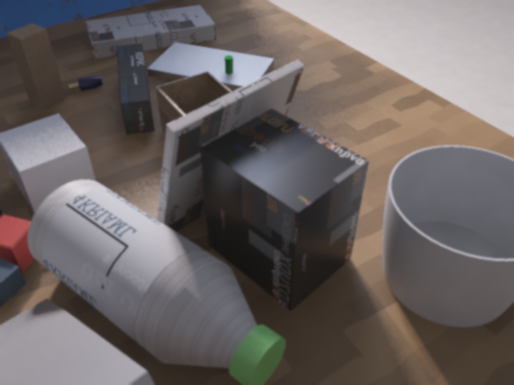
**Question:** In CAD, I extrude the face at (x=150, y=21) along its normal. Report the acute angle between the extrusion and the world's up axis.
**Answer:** 0 deg.

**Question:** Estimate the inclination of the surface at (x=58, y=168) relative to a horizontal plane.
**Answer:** 90 deg.

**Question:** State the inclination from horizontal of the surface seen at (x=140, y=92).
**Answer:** 0 deg.

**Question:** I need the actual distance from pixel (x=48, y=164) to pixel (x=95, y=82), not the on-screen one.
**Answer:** 17.5 cm.

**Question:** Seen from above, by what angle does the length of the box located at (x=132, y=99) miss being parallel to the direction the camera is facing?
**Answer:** 13 deg.

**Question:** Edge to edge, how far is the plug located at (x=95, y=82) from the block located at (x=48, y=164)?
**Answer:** 10.4 cm.

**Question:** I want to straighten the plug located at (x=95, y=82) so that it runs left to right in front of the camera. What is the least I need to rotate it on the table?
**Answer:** 22 deg.

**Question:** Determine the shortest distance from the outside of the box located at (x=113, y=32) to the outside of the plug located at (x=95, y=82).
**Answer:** 5.6 cm.

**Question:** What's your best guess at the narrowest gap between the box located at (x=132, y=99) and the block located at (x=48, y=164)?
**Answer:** 5.1 cm.

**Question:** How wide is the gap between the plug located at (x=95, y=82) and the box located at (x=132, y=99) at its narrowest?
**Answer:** 1.9 cm.

